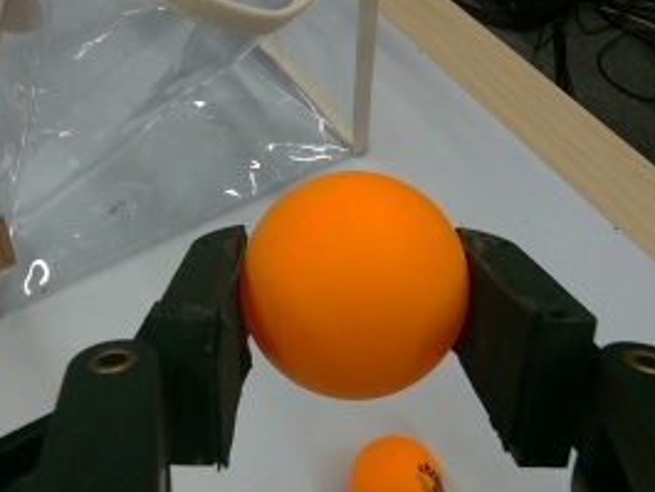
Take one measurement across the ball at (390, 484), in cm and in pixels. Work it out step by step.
Actual size ≈ 3.7 cm
Edges: (349, 484), (441, 484)
Size in pixels = 441 − 349 = 92 px
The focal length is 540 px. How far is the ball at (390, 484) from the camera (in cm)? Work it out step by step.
Depth = focal length × actual size / size in pixels = 540 × 3.7 / 92 = 21.7 cm
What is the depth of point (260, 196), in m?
0.334
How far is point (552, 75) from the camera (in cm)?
142.5
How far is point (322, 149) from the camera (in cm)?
35.9
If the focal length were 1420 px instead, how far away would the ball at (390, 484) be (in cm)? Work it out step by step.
Depth = focal length × actual size / size in pixels = 1420 × 3.7 / 92 = 57.1 cm
